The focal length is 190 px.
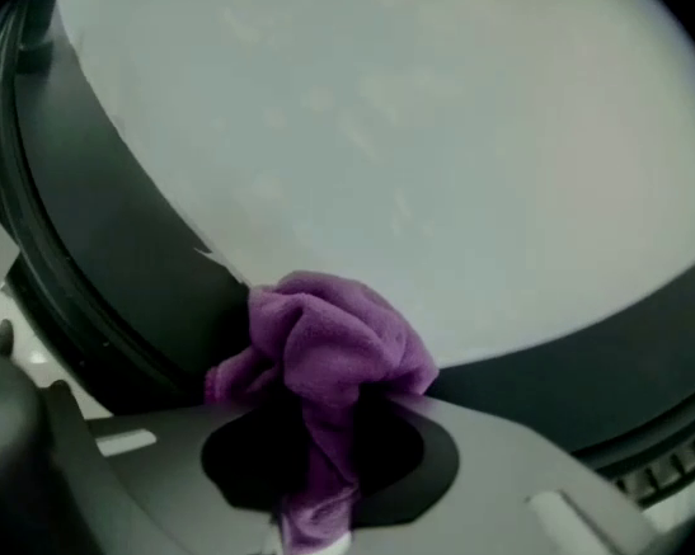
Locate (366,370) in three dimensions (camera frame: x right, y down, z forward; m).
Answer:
(0.009, 0.041, 0.080)

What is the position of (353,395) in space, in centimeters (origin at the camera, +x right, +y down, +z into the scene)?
(0.3, 5.4, 7.9)

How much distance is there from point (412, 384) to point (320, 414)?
0.163 feet

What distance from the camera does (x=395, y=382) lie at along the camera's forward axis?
90mm

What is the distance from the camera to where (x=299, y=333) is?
81 millimetres

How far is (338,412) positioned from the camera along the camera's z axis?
0.252 ft

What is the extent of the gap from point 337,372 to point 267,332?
1.51 inches

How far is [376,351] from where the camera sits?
0.08 m

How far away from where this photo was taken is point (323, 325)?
0.266 feet

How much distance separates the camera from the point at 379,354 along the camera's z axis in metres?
0.08

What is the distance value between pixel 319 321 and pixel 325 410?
42mm

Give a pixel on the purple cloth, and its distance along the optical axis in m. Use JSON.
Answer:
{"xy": [327, 339], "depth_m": 0.081}

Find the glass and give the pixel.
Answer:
[435, 131]

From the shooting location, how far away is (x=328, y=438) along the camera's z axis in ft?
0.25

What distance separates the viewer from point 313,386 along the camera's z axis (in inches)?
2.95
